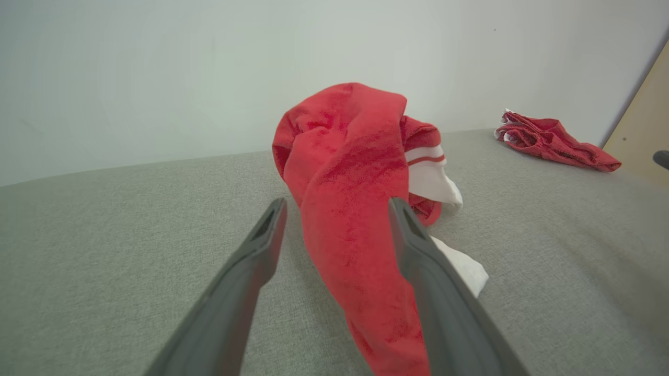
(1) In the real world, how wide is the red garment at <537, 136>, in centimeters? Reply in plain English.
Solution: The true width of the red garment at <537, 136> is 5.2 centimeters.
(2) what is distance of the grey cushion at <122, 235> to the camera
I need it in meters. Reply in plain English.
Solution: The camera sees the grey cushion at <122, 235> at a depth of 0.216 meters.
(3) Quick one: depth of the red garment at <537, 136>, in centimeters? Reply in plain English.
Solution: The red garment at <537, 136> is at a depth of 38.8 centimeters.
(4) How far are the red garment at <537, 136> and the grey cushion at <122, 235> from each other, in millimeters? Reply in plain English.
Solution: The grey cushion at <122, 235> lies at a distance from the red garment at <537, 136> of about 544 millimeters.
